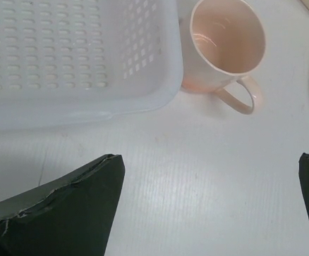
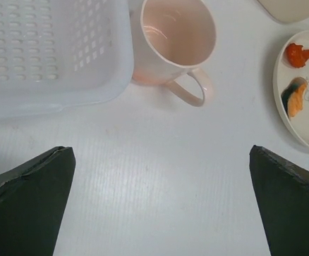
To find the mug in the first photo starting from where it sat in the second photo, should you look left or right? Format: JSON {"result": "right"}
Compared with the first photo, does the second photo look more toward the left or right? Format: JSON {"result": "right"}
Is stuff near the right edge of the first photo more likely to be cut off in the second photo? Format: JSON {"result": "no"}
